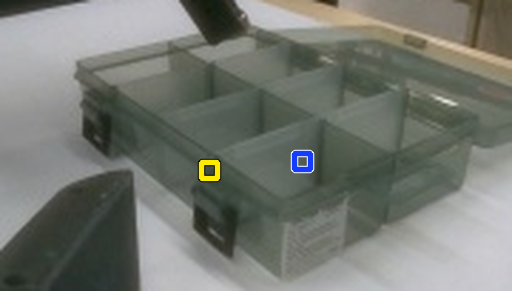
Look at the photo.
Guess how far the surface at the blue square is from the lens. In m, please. approx. 0.30 m
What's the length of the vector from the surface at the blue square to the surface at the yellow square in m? approx. 0.06 m
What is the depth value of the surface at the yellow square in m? approx. 0.27 m
